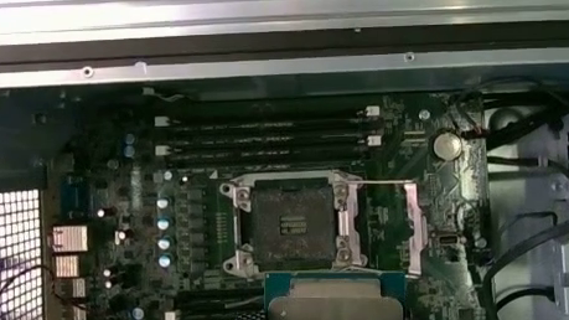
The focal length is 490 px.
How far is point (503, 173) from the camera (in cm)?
37.2
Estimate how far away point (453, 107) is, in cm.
35.8
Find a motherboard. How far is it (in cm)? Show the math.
Location: (191, 199)
Opposite edges: (53, 230), (489, 230)
Apparent span = 489 − 53 = 436 px
Physical span ≈ 30.0 cm
Depth = focal length × physical span / apparent span = 490 × 30.0 / 436 = 33.7 cm
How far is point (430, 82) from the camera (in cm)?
32.5
